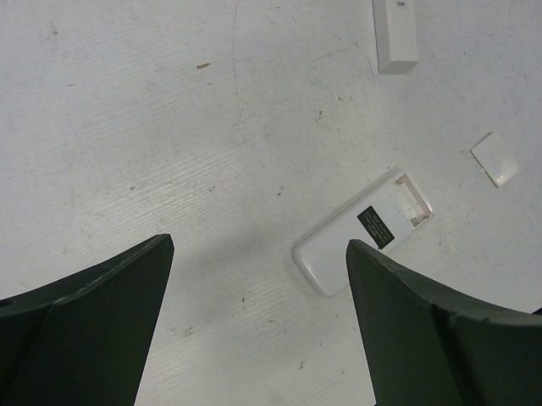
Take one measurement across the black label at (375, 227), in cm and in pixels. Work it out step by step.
Actual size ≈ 3.6 cm
Edges: (364, 211), (387, 244)
Size in the image = √((387 − 364)² + (244 − 211)²) = 40 px
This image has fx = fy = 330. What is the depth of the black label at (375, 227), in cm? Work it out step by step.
Distance = focal length × actual size ÷ size in the image = 330 × 3.6 ÷ 40 = 29.7 cm
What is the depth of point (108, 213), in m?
0.275
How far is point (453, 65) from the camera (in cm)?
32.9
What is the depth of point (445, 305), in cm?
7.5
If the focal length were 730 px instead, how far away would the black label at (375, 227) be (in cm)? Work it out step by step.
Distance = focal length × actual size ÷ size in the image = 730 × 3.6 ÷ 40 = 65.7 cm
